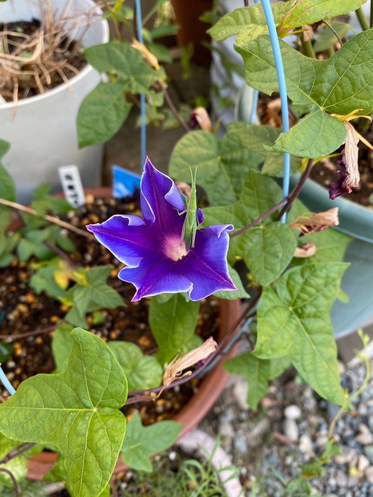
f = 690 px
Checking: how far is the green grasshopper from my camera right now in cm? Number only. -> 34.4
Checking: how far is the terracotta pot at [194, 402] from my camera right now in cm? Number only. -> 56.9
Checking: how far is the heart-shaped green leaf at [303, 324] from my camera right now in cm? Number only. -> 46.8
